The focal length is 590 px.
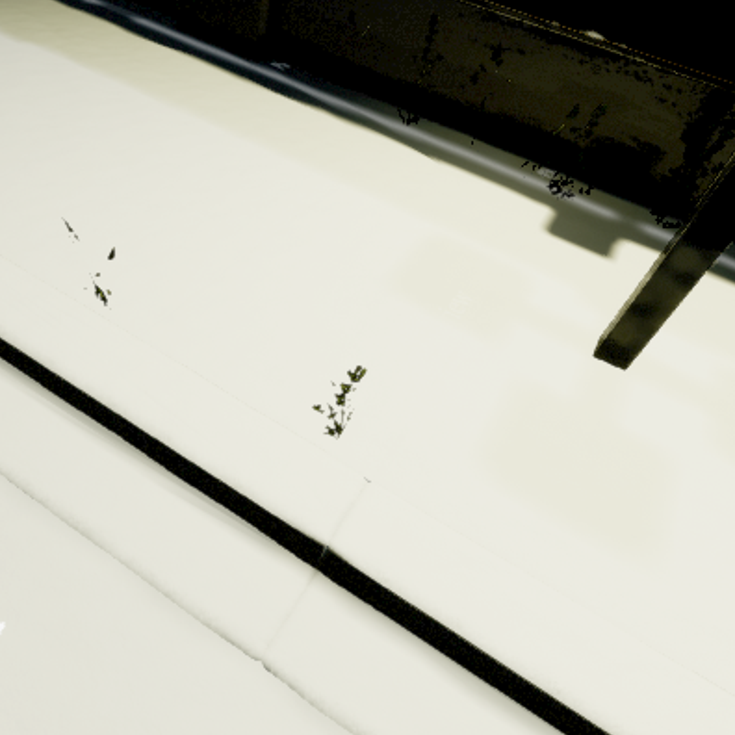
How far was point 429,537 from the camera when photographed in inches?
91.4

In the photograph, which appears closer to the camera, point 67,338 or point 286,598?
point 286,598

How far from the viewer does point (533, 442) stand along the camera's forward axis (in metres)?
2.84

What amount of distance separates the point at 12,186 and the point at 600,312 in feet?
11.5

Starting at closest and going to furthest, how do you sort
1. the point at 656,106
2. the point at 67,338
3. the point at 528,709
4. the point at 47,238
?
the point at 528,709
the point at 67,338
the point at 47,238
the point at 656,106

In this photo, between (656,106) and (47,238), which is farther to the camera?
(656,106)

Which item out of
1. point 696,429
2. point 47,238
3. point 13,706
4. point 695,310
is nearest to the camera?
point 13,706

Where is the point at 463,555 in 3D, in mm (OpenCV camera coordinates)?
(345, 707, 2303)

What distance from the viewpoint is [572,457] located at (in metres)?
2.83

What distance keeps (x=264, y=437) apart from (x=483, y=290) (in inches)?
69.4

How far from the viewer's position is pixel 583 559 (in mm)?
2468

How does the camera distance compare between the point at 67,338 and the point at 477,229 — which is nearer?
the point at 67,338

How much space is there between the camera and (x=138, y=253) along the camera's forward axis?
3.09m

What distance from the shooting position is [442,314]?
10.9 ft

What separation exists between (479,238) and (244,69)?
9.06 ft

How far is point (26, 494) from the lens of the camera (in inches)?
90.0

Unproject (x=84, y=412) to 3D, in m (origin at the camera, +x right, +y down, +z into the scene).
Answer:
(-1.27, 0.20, 2.53)

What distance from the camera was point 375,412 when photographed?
2.71 m

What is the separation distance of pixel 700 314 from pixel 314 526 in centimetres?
299

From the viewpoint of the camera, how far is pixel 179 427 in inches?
92.4

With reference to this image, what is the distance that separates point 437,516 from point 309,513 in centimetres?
52

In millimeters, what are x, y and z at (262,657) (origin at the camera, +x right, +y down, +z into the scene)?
(-380, 1028, 2086)

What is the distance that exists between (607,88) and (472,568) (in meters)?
3.82
